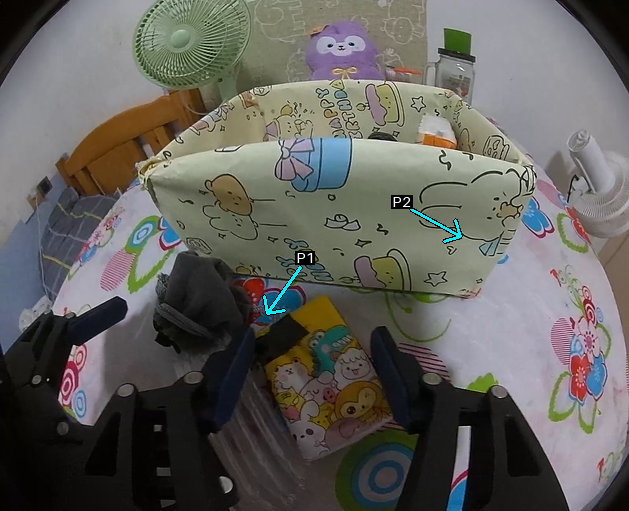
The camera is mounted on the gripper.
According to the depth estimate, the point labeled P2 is 9.5 centimetres from the camera.
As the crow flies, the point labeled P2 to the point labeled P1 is 12.1 centimetres.
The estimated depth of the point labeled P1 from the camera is 15.4 centimetres.
